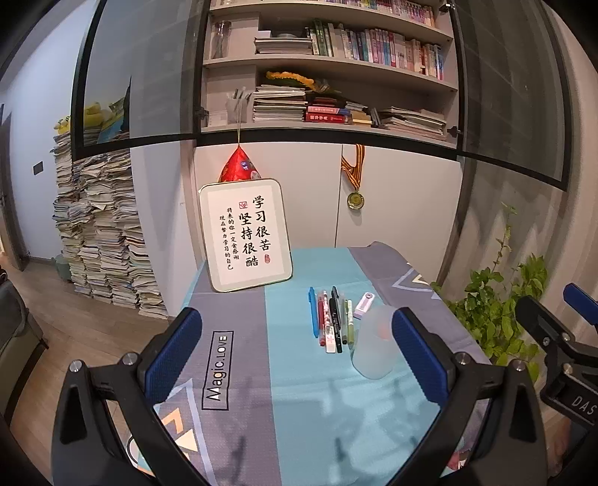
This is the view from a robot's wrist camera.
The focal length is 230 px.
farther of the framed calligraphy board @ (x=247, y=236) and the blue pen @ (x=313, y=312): The framed calligraphy board.
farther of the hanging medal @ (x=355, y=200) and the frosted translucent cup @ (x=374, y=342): The hanging medal.
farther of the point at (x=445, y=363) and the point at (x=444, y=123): The point at (x=444, y=123).
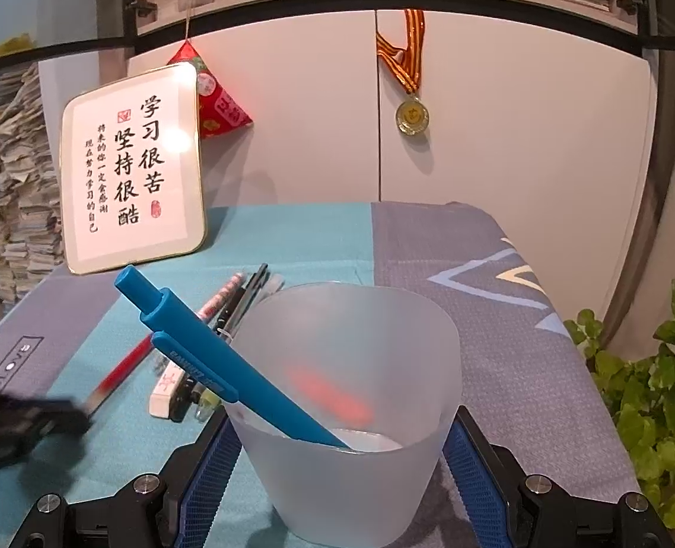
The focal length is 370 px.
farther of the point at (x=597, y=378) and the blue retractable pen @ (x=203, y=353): The point at (x=597, y=378).
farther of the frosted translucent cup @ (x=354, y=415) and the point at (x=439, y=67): The point at (x=439, y=67).
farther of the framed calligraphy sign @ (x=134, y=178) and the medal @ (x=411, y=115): The medal.
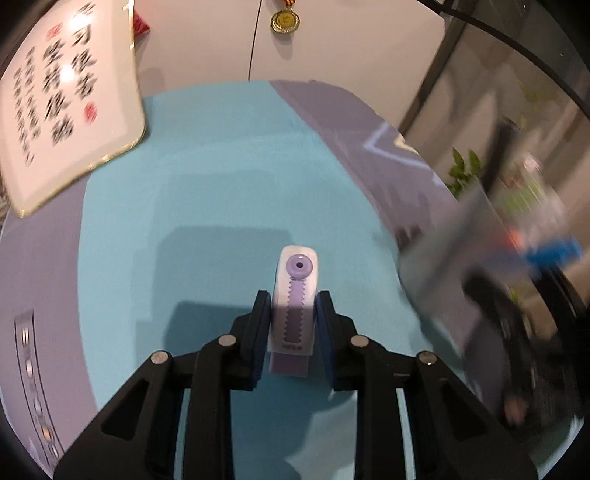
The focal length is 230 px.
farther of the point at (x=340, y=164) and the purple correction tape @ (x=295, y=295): The point at (x=340, y=164).
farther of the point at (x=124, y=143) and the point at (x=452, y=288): The point at (x=124, y=143).
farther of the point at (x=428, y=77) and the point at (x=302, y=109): The point at (x=428, y=77).
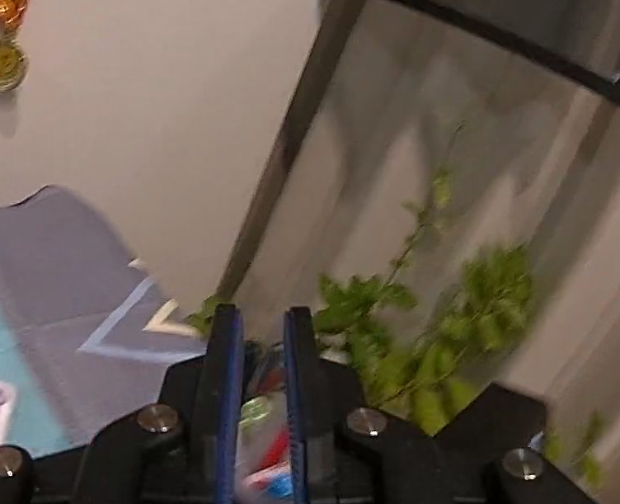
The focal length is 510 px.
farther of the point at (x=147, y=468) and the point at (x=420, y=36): The point at (x=420, y=36).
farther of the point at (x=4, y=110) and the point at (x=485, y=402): The point at (x=4, y=110).
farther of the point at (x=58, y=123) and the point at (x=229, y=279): The point at (x=229, y=279).
